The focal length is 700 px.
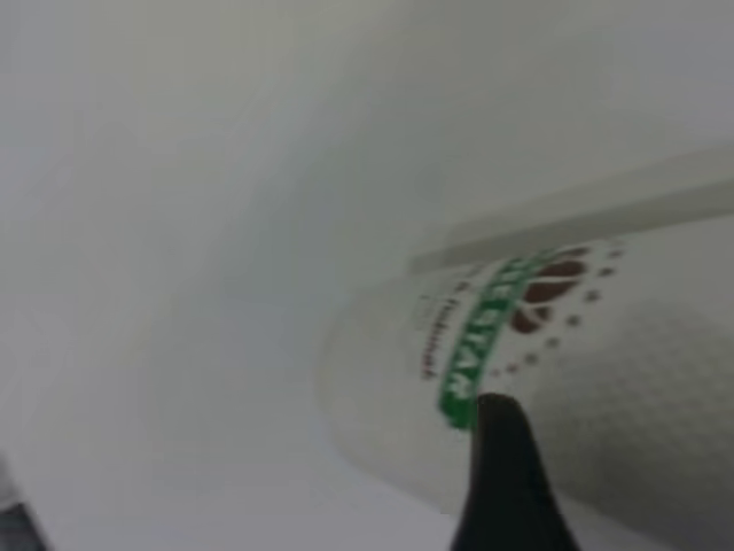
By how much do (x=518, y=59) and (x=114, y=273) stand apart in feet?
0.806

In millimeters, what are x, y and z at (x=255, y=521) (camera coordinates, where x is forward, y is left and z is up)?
(344, 58, -116)

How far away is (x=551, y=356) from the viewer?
0.141 m

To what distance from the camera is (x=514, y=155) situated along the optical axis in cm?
20.7

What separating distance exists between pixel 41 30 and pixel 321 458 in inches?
9.63

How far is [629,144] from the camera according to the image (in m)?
0.186

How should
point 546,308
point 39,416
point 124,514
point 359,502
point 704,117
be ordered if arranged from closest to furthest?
point 546,308 < point 704,117 < point 359,502 < point 124,514 < point 39,416

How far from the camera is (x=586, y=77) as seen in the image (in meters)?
0.189

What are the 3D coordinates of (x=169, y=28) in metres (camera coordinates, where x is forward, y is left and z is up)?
(0.286, 0.083, 0.103)

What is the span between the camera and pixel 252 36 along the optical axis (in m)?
0.259

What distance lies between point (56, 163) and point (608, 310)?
0.319 meters

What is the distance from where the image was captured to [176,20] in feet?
0.925

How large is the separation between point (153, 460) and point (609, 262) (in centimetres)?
31.5

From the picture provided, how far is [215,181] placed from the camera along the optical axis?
0.963 feet

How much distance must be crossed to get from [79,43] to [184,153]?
0.266 ft

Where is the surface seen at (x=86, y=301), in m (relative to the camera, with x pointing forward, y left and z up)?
(0.388, 0.158, -0.010)

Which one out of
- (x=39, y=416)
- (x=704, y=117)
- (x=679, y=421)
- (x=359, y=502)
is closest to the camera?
(x=679, y=421)

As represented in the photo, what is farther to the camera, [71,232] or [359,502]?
[71,232]

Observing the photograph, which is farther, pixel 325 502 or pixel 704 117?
pixel 325 502

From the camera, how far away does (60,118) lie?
0.354 m

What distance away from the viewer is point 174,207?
0.315m

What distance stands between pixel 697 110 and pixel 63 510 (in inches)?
18.60
